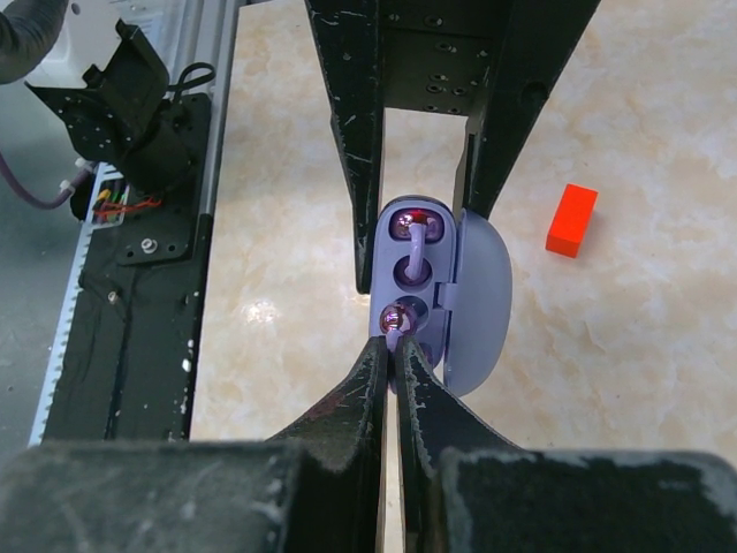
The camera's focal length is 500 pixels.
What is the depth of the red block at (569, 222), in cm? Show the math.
Real size ~ 5.4 cm
Edges: (559, 254), (581, 188)
Apparent size = sqrt((581 - 559)**2 + (254 - 188)**2) = 70 px
Depth = focal length * real size / apparent size = 500 * 5.4 / 70 = 38.6 cm
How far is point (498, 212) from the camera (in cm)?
42.1
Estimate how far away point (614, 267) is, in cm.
38.5
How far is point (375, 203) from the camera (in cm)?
16.6
